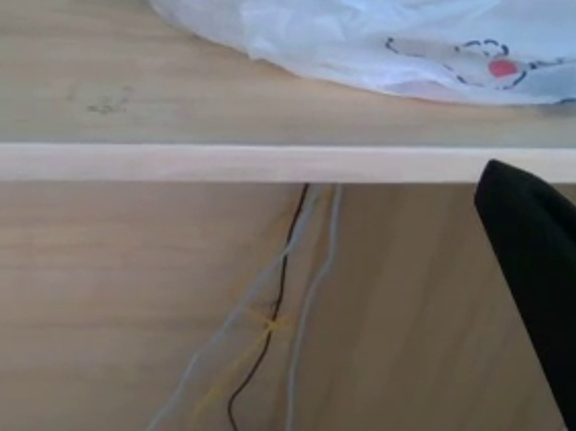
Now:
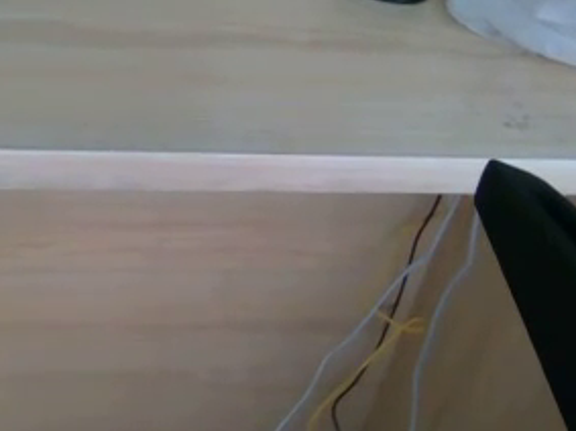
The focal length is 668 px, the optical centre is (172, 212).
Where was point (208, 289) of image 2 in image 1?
[80, 285]
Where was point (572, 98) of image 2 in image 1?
[202, 81]
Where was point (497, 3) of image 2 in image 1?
out of view
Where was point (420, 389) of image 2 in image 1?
[299, 387]
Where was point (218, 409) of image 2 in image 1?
[111, 406]
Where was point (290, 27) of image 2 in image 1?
out of view
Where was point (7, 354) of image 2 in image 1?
out of view
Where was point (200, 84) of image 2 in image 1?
out of view
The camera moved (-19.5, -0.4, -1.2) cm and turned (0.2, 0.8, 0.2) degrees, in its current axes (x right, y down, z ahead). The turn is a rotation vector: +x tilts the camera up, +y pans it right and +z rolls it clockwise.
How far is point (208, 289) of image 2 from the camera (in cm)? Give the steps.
Match in image 1: (80, 285)
Lens distortion: small
Without the rotation = (80, 285) rotated by (-0.2, -0.8, -0.2) degrees = (71, 288)
Parallax in x = 71 − 208 = -137 px
Pixels from centre = 71 − 172 = -101 px
Depth = (focal length × move right − pixels from centre × move ahead) / parallax = (668 × (-19.5) − (-101) × (-1.2)) / (-137) = (-13026 − 121.2) / (-137) = -13147.2 / (-137) = 96.0 cm
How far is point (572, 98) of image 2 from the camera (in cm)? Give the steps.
Match in image 1: (202, 81)
Lens distortion: small
Without the rotation = (202, 81) rotated by (-0.2, -0.8, -0.2) degrees = (192, 83)
Parallax in x = 192 − 572 = -380 px
Pixels from centre = 192 − 172 = 20 px
Depth = (focal length × move right − pixels from centre × move ahead) / parallax = (668 × (-19.5) − 20 × (-1.2)) / (-380) = (-13026 − (-24)) / (-380) = -13002 / (-380) = 34.2 cm
